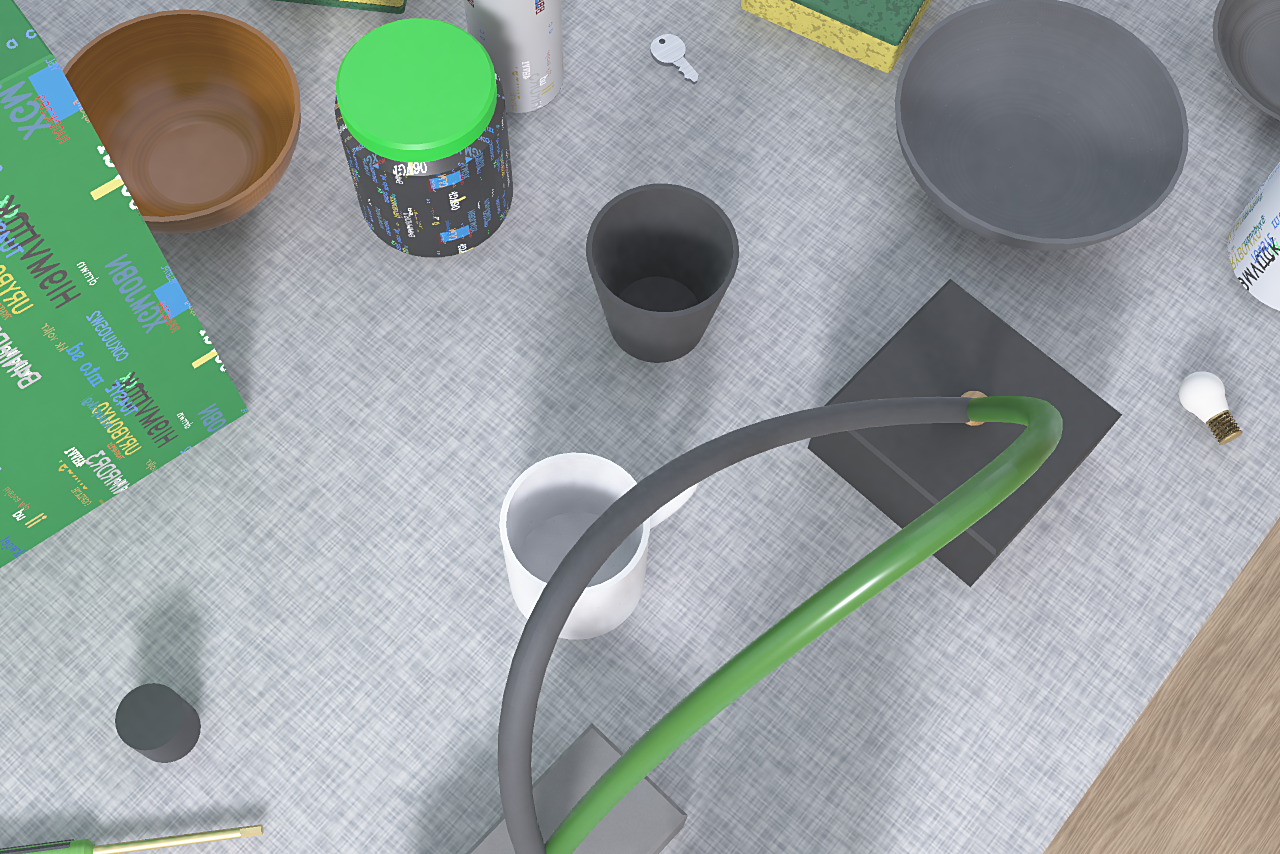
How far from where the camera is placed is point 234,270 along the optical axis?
0.82 meters

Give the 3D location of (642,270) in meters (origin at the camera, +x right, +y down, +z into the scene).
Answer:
(0.001, -0.086, 0.813)

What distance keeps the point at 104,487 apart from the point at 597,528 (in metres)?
0.34

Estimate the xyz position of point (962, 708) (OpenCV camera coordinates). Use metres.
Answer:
(0.161, 0.140, 0.734)

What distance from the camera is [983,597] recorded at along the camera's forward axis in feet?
2.48

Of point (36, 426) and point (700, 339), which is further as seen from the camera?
point (700, 339)

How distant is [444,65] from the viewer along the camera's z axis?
745 mm

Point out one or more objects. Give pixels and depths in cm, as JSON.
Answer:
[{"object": "key", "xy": [673, 55], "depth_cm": 88.0}, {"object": "cylinder", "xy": [157, 723], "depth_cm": 68.8}]

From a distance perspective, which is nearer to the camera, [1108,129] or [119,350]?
[119,350]

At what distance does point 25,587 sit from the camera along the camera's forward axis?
2.447ft

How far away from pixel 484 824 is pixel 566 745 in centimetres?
5.4

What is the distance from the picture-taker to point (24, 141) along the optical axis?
0.53 meters

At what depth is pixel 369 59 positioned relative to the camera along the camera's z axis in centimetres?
74.6

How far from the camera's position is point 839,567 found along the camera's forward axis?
2.497 ft

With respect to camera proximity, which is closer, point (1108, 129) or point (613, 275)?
point (613, 275)

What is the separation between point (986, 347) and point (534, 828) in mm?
337

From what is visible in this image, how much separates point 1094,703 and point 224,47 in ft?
1.94

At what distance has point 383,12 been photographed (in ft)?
2.92
